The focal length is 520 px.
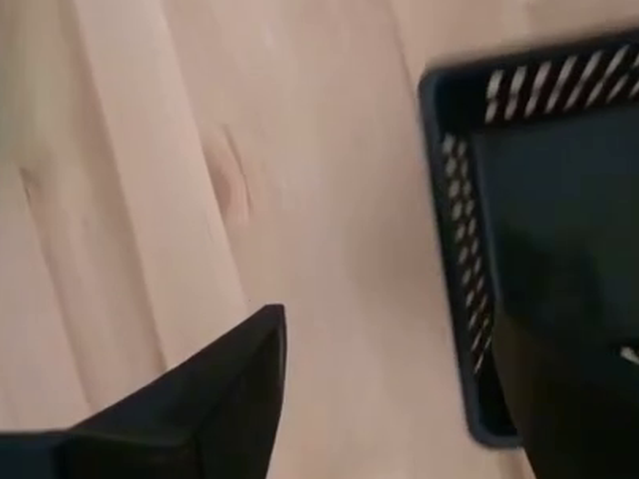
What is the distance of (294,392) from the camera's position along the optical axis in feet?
0.713

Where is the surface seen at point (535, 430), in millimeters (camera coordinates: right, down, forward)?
(38, 33, 87)

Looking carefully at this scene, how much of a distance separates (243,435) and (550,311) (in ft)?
0.489

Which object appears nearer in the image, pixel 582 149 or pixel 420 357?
pixel 582 149

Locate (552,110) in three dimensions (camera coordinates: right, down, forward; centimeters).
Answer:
(8.3, -4.6, 17.7)

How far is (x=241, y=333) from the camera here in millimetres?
89

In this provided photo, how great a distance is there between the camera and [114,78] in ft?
0.752

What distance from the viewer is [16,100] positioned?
243mm

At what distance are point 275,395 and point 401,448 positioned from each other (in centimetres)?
13.6

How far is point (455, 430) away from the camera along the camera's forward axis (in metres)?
0.201

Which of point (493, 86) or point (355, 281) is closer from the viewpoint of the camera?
point (493, 86)

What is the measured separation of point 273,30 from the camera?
0.686 ft

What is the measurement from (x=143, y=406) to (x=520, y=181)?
0.161 m

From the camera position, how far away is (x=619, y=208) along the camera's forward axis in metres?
0.178

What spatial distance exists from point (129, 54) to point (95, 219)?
0.245 ft

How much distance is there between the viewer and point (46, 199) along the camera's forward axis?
0.243 metres

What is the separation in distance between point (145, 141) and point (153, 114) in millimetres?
12

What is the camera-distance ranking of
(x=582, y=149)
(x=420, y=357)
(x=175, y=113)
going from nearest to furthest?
(x=582, y=149) → (x=420, y=357) → (x=175, y=113)

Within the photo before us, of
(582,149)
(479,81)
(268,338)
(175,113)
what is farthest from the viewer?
(175,113)

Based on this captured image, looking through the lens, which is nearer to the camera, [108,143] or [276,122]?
[276,122]

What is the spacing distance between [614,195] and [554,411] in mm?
127

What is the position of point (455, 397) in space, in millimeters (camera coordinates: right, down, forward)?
(54, 62, 200)

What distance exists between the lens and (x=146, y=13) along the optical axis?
22.3cm
